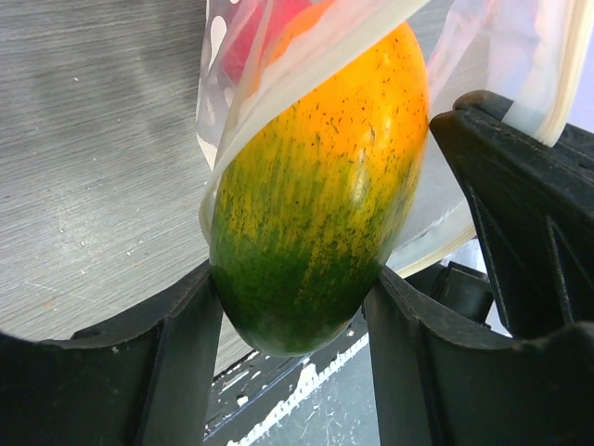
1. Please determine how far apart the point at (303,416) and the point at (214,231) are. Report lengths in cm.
Estimated: 48 centimetres.
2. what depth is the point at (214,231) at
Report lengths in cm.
The depth is 11 centimetres.
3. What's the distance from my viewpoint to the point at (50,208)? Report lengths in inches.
Around 10 inches.
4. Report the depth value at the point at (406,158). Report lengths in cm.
Somewhere near 9 centimetres.
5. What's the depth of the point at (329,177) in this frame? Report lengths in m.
Roughly 0.09 metres.
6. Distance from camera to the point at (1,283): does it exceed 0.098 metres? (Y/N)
Y
